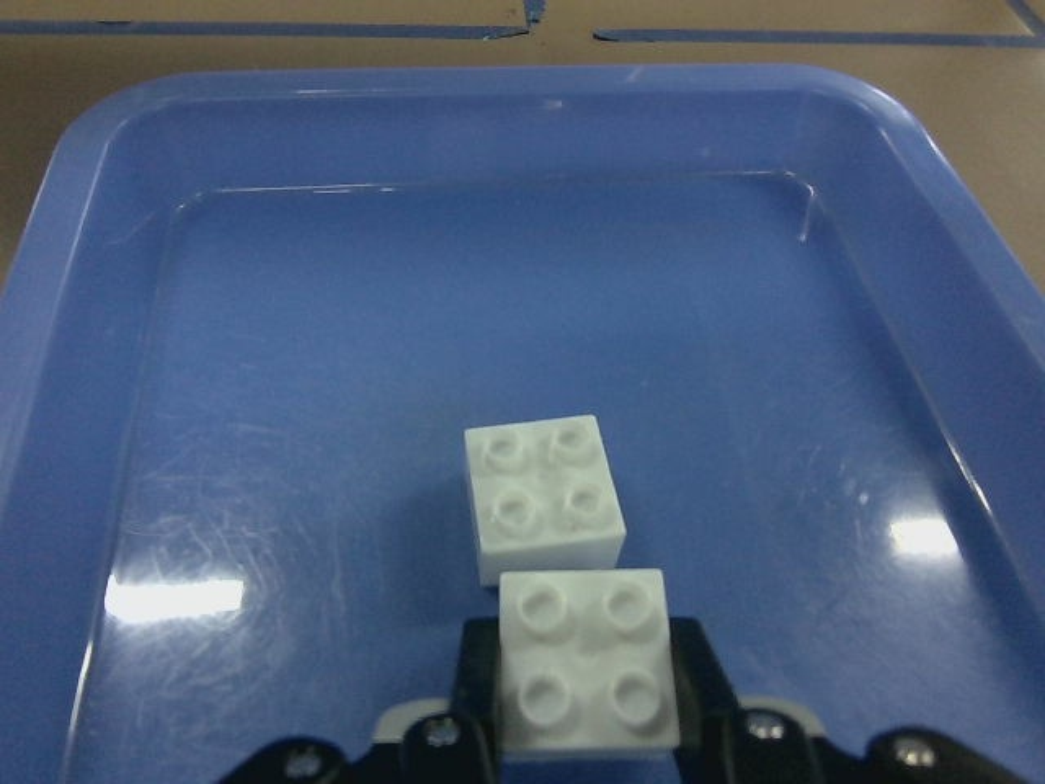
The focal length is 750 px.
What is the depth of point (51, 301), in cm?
18.2
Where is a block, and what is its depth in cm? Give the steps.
Location: (546, 507)
Endpoints: (473, 508), (614, 491)
Span in the image = √((614 − 473)² + (508 − 491)²) = 142 px
Actual span ≈ 3.2 cm
Depth = focal length × actual span ÷ span in the image = 750 × 3.2 ÷ 142 = 16.9 cm
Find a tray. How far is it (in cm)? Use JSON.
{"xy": [288, 278], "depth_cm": 23.0}
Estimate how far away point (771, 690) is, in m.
0.165
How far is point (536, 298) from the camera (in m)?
0.231
